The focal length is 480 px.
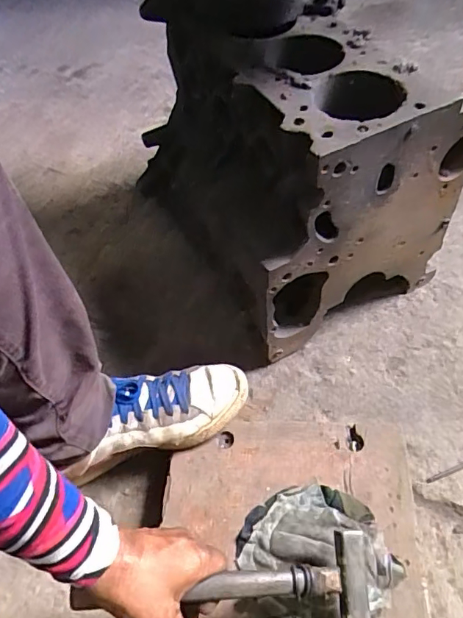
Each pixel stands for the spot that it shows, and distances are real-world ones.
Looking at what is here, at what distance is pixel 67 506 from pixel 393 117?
1.406 ft

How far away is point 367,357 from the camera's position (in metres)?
0.669

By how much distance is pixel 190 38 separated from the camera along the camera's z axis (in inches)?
25.75

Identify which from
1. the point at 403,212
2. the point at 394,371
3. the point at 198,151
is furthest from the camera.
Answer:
the point at 198,151

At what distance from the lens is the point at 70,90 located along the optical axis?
1.233 m

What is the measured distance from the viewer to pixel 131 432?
0.552 metres

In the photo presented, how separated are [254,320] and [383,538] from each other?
29.9cm

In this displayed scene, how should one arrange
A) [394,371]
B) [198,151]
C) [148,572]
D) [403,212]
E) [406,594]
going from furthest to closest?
[198,151], [394,371], [403,212], [406,594], [148,572]

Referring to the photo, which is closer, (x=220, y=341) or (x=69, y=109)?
(x=220, y=341)

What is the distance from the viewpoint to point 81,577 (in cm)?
34.8

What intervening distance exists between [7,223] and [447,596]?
0.561 meters

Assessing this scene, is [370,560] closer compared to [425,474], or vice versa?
[370,560]

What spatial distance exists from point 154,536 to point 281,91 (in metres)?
0.444

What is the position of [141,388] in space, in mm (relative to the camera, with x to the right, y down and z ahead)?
(-106, 93, 573)

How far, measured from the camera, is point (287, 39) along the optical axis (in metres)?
0.583

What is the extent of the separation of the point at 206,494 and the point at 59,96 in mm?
1105

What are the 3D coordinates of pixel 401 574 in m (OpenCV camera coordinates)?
(0.170, 0.265, 0.482)

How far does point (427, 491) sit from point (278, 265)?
32.2 centimetres

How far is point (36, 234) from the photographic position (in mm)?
413

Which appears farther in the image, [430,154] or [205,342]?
[205,342]

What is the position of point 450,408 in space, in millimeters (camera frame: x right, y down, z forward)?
(281, 127, 614)

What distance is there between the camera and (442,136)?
19.53 inches

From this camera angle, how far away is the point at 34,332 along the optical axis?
437 mm
